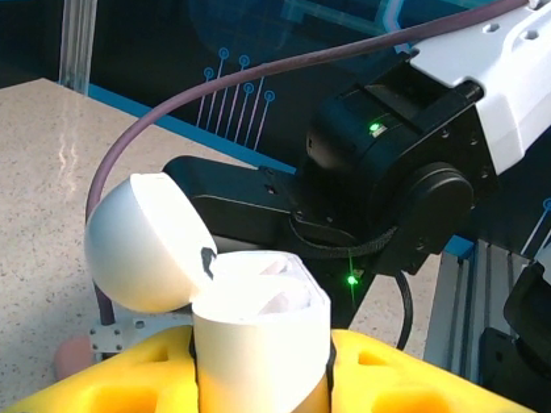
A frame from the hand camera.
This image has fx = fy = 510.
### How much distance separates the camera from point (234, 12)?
About 0.761 meters.

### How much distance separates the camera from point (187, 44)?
About 0.810 meters.

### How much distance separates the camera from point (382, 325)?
About 0.538 meters.

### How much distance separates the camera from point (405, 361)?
About 0.078 meters.

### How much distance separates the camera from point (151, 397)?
About 0.070 meters.

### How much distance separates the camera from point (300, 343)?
About 0.072 meters.

